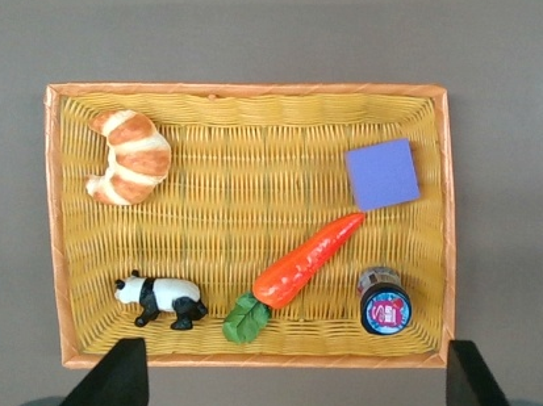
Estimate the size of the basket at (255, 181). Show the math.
Real size ≈ 39.6 cm
Edge pixels: (50, 225), (454, 225)
Size in the image = 454 − 50 = 404 px
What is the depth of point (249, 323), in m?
0.531
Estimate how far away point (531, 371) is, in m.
0.578
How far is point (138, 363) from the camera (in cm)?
14.5
